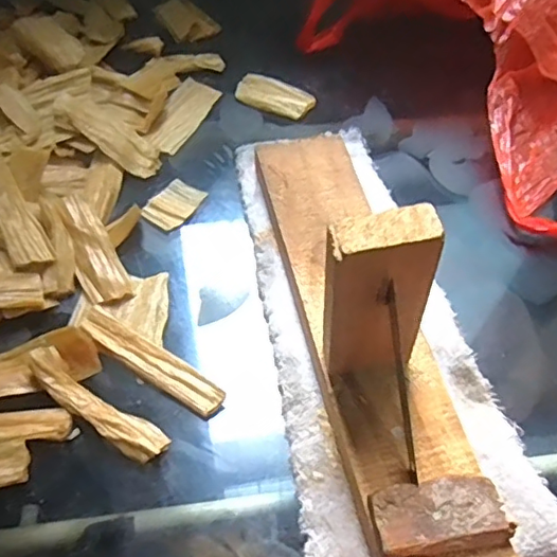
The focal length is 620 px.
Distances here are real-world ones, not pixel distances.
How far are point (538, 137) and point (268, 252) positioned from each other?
0.747 feet

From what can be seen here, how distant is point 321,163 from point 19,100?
20.0 cm

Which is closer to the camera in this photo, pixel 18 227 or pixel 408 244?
pixel 408 244

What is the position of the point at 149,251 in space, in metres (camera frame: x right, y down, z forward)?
(-0.080, -0.017, 0.387)

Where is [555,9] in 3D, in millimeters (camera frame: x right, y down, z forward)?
(195, -190, 434)

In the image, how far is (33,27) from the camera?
1.513 ft

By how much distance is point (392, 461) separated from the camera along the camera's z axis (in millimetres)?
284

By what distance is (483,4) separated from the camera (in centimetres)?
44.9

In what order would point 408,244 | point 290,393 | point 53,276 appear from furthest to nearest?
1. point 53,276
2. point 290,393
3. point 408,244

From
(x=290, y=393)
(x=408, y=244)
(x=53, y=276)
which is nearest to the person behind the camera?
(x=408, y=244)

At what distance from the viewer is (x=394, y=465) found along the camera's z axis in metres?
0.283

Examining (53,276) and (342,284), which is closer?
(342,284)

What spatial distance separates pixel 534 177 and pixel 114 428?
1.038 ft

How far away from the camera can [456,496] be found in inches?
10.38

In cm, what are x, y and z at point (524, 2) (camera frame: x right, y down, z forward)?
(17.3, -19.3, 43.3)

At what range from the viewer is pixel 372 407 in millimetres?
299

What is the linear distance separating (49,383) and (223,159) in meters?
0.196

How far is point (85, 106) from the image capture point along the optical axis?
424 millimetres

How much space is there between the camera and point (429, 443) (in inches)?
11.40

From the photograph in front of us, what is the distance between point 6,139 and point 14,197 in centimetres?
4.8

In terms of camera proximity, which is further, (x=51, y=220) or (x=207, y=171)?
(x=207, y=171)

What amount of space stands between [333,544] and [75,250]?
0.721 feet

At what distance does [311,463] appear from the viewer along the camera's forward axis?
0.988 ft
